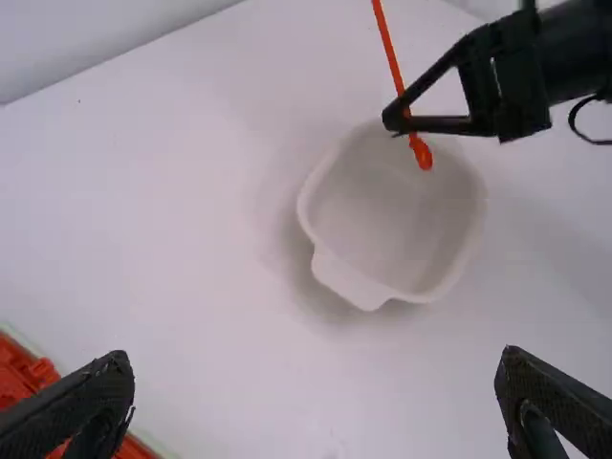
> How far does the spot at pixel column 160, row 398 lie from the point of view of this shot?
9.0 inches
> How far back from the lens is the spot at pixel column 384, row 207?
14.4 inches
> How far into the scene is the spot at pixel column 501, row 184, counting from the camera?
17.2 inches
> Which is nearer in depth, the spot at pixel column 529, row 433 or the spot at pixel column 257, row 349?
The spot at pixel column 529, row 433
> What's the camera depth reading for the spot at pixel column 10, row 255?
10.0 inches
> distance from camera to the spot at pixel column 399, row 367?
10.9 inches
